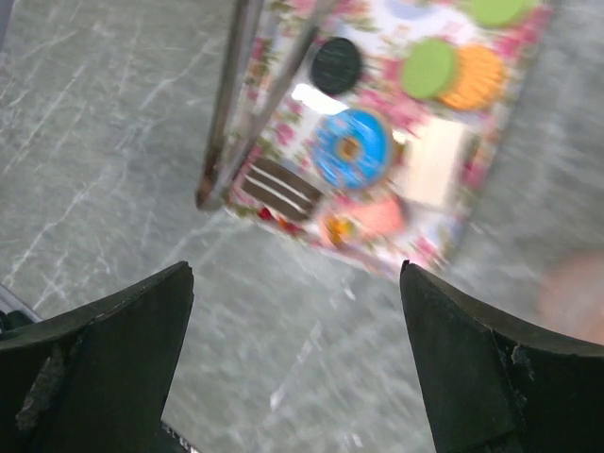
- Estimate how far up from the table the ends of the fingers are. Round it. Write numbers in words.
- Nineteen centimetres
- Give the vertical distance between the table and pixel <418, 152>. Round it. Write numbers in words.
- Three centimetres
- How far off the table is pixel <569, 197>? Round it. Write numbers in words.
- Zero centimetres
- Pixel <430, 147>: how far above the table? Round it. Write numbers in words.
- Three centimetres
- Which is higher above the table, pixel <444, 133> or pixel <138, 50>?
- Pixel <444, 133>
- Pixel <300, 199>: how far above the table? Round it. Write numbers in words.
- Three centimetres
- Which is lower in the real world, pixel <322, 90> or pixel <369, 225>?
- Pixel <322, 90>
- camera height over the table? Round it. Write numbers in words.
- Thirty-three centimetres
